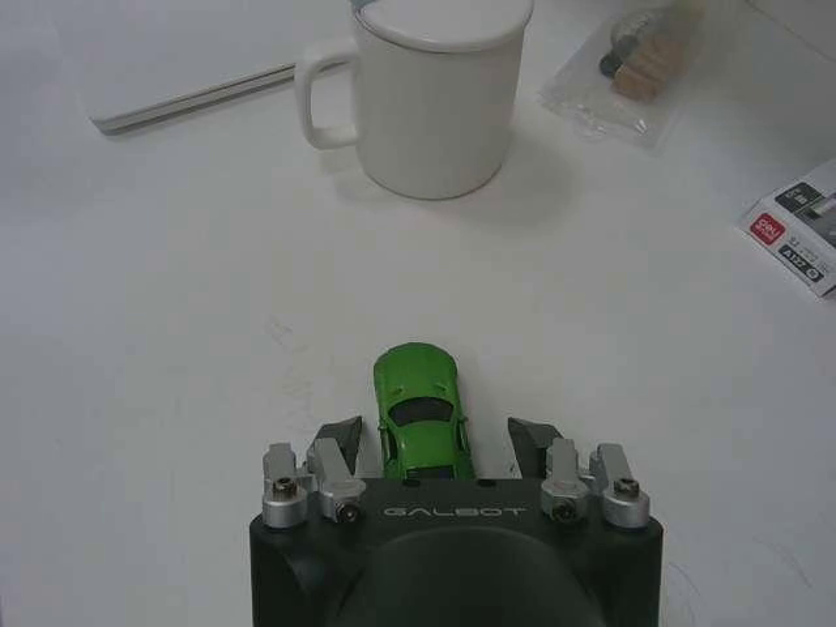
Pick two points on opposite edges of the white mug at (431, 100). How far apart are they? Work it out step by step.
Real span ≈ 11.1 cm
Opposite edges: (297, 100), (515, 100)
Span in pixels = 515 - 297 = 218 px
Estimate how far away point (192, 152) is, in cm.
30.8
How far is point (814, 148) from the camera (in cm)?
32.7
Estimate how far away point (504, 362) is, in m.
0.246
